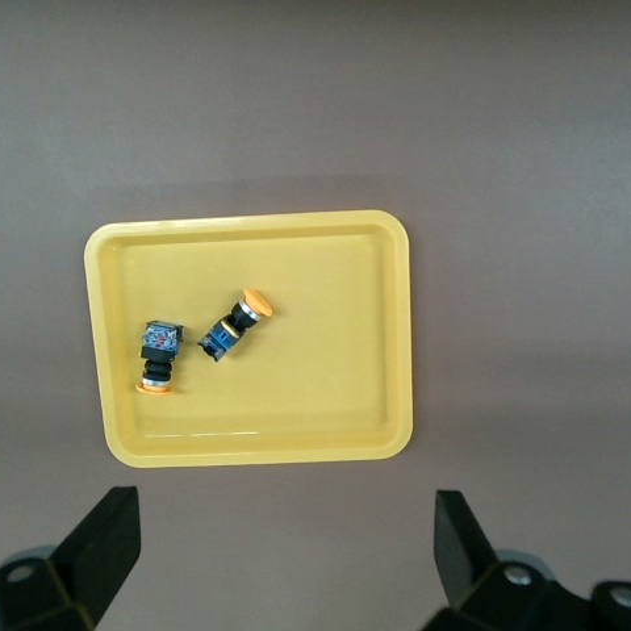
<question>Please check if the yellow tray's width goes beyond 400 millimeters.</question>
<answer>No</answer>
